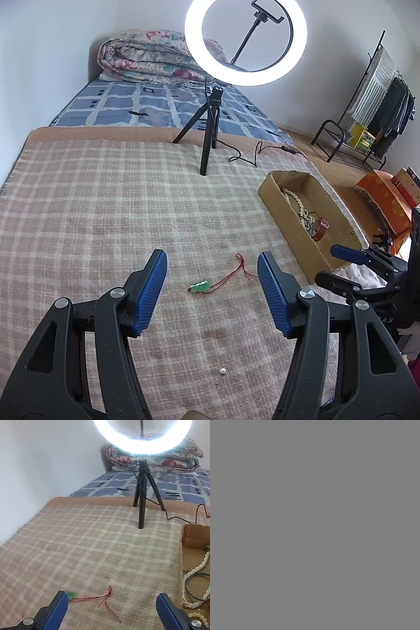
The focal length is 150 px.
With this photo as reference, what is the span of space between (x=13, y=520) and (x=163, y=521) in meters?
0.59

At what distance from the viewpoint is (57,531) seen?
47.9 centimetres

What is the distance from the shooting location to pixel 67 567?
13.01 inches

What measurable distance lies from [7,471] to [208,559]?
74.1cm

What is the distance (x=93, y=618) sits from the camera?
212 millimetres

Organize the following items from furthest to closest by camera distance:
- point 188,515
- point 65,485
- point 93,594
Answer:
1. point 65,485
2. point 188,515
3. point 93,594

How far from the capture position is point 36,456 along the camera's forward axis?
0.60 metres

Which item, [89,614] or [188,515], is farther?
[188,515]

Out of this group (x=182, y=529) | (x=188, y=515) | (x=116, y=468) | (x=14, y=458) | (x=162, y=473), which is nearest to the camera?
(x=182, y=529)

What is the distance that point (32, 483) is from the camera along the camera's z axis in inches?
24.15

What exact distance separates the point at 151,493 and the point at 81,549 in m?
0.47

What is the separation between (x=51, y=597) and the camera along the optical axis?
0.861 feet

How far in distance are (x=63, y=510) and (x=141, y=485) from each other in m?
0.35

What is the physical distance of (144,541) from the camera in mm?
360

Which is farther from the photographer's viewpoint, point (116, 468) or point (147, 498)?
point (116, 468)

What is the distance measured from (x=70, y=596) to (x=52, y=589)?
5.3 cm

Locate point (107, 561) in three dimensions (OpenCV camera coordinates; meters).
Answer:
(0.007, 0.083, 0.323)

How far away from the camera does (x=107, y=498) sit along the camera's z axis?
628 mm

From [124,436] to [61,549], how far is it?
1.195 ft

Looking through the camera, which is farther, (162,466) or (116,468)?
(116,468)

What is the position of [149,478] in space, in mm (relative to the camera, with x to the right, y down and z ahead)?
(131, -145, 412)

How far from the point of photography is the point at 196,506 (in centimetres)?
48.1

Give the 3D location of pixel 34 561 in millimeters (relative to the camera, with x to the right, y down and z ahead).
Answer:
(-202, 95, 368)
